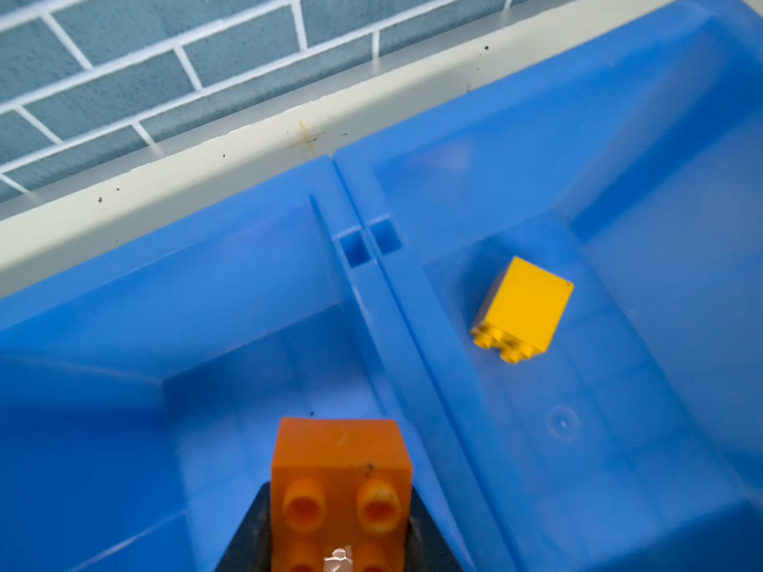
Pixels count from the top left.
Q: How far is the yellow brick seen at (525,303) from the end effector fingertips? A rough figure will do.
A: 13 centimeters.
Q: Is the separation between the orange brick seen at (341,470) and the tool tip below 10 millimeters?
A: No.
